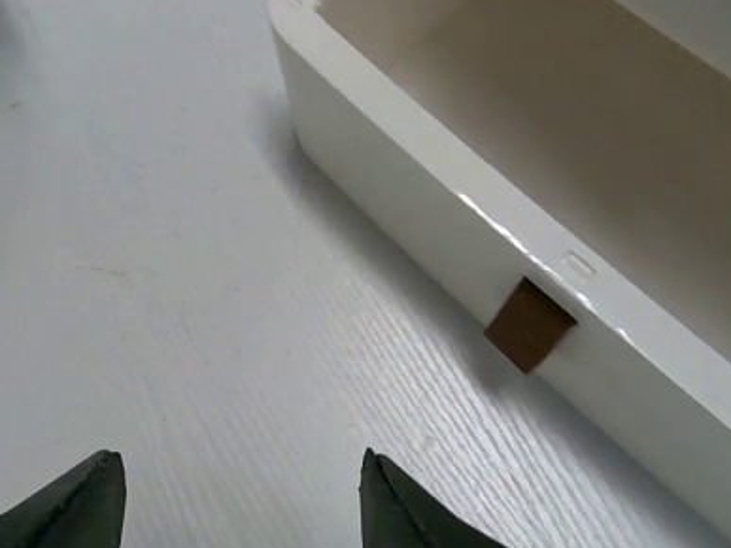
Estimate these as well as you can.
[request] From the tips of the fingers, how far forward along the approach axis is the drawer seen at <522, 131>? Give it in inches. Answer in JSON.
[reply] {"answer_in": 7.0}
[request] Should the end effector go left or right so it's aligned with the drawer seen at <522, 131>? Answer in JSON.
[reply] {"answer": "right"}
